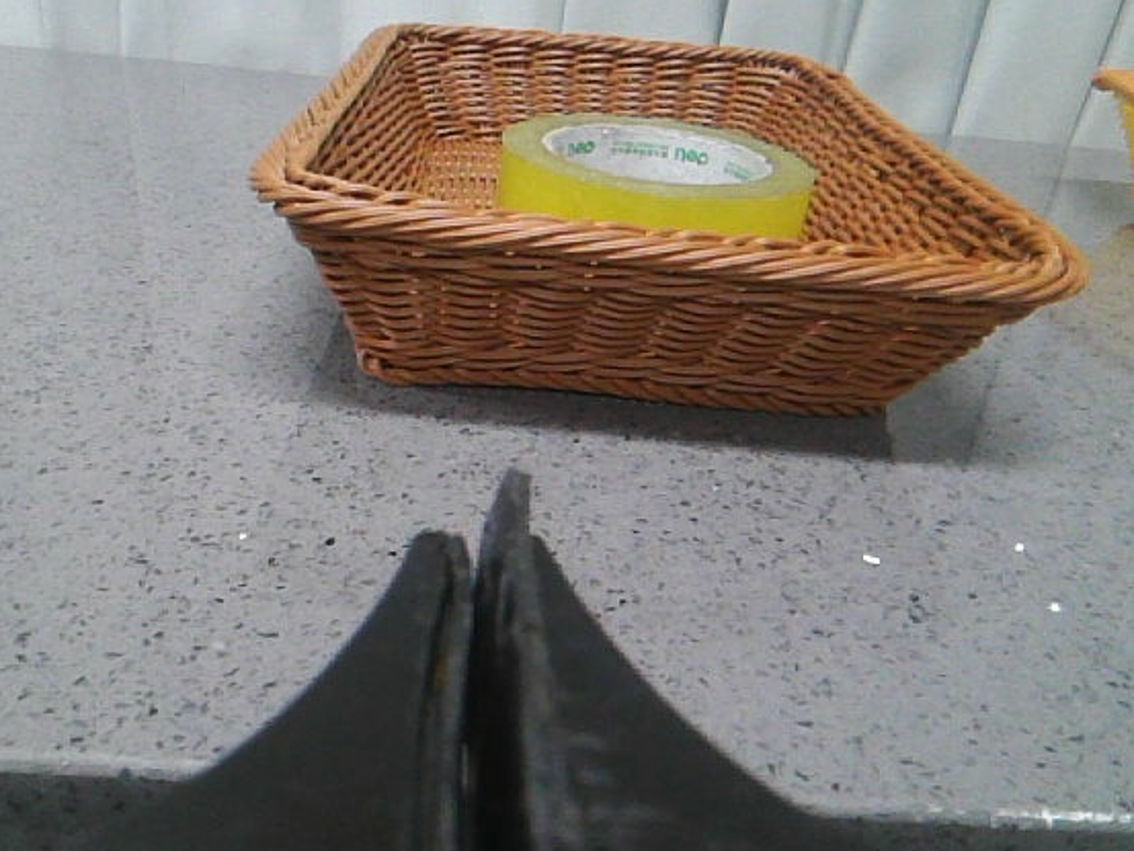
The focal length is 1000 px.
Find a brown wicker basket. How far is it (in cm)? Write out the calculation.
Pixel: (653, 312)
Opposite edges: (258, 192), (1078, 251)
Size in pixels = sqrt((1078 - 258)^2 + (251 - 192)^2) = 822 px
Actual size ≈ 23.2 cm
Distance from the camera = focal length * actual size / size in pixels = 1000 * 23.2 / 822 = 28.2 cm
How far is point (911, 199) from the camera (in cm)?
38.4
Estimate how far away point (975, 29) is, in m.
0.744
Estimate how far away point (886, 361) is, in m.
0.302
